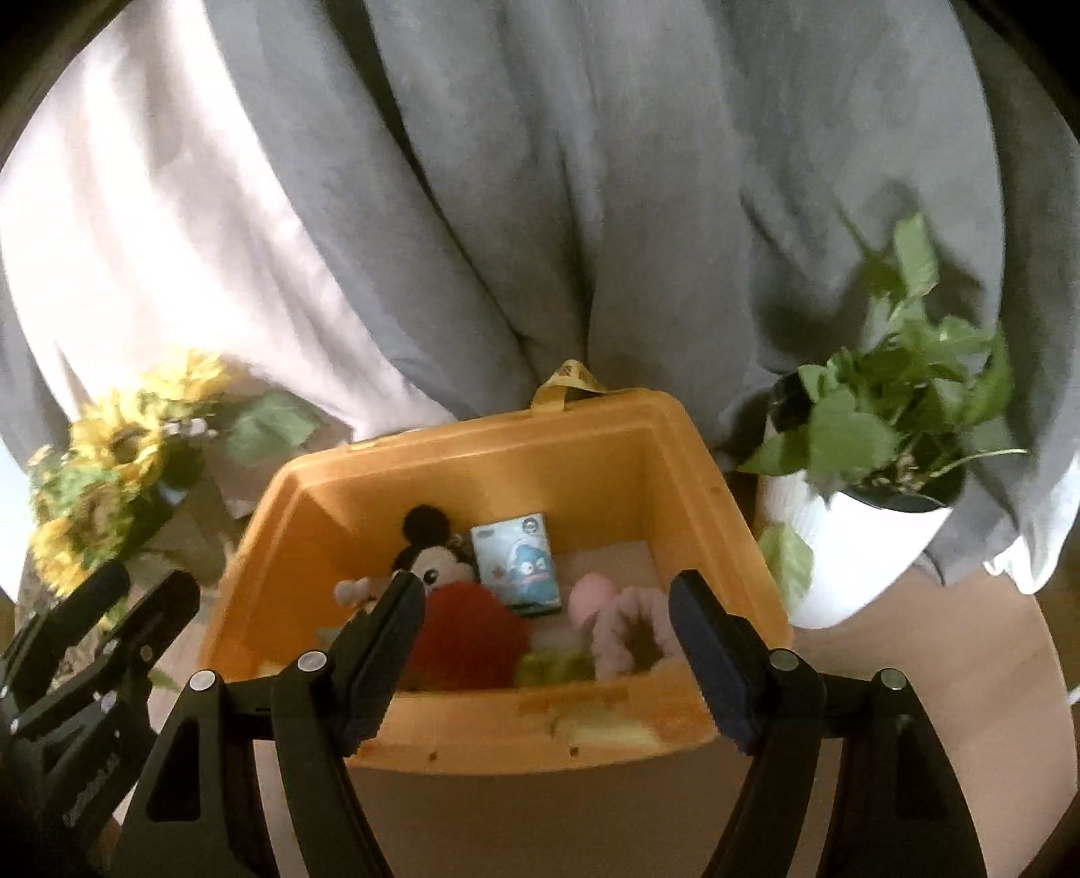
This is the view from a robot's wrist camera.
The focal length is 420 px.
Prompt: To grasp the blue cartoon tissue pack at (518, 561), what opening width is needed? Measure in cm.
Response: Approximately 5.2 centimeters.

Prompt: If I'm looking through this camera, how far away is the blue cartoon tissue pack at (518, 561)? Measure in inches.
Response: Roughly 10.8 inches.

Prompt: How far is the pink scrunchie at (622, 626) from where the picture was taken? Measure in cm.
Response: That's 22.8 centimeters.

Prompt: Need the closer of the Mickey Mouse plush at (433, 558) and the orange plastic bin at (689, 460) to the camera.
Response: the orange plastic bin

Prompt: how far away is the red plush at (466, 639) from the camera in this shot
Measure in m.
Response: Around 0.224 meters.

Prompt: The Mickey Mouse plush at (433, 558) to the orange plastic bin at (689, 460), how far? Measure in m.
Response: Looks like 0.182 meters.

